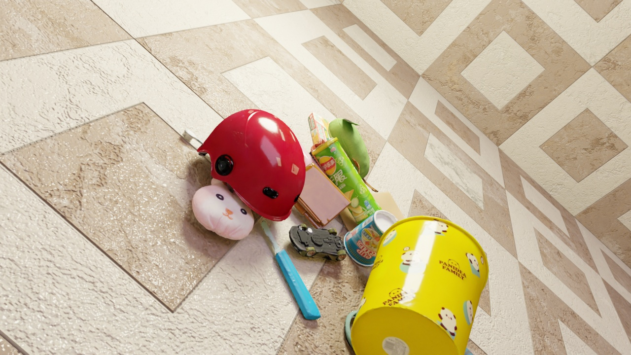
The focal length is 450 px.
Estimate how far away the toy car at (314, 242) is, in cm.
94.3
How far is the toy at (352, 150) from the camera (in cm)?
122.1
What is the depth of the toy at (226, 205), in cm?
83.9
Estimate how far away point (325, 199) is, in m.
0.987
